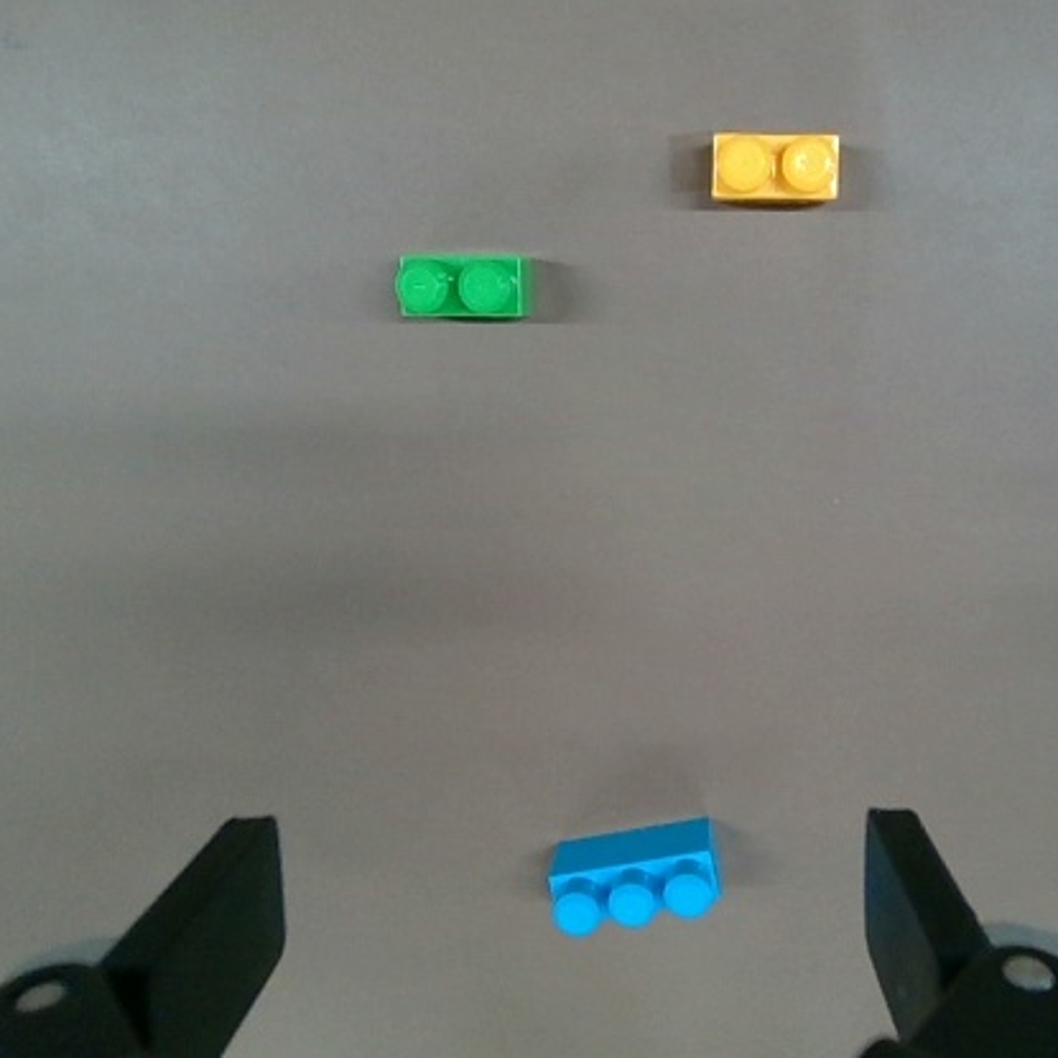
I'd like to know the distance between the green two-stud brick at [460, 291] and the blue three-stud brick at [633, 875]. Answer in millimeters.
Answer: 334mm.
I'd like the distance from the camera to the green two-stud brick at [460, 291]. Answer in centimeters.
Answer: 49.2cm.
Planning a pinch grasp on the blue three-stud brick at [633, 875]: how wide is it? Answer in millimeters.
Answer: 54mm.
